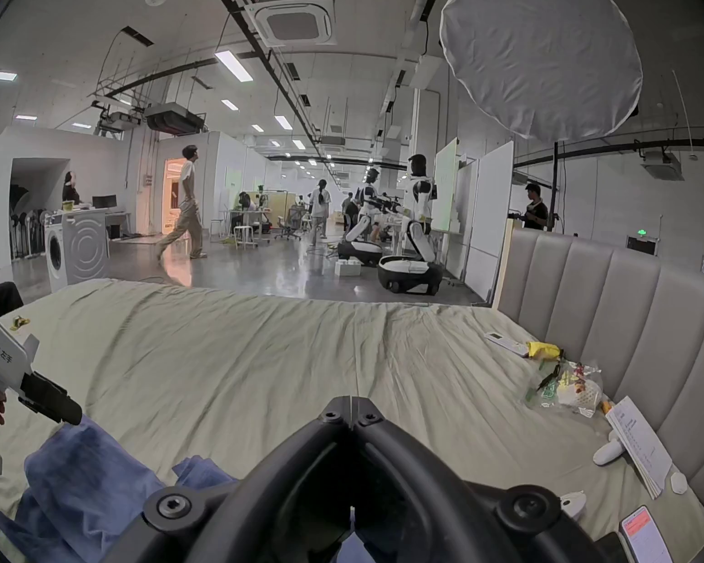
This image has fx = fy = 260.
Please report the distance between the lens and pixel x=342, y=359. I'd estimate 21.8 inches.
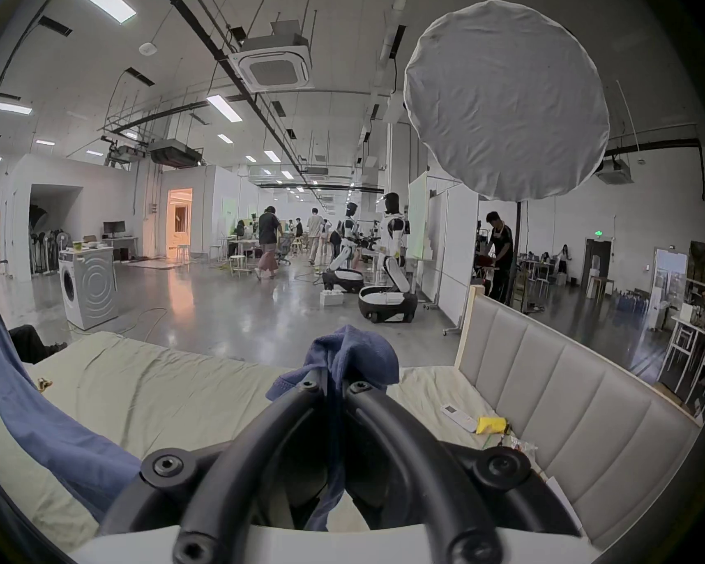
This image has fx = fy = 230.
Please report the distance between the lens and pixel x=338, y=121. I'd estimate 231.8 inches.
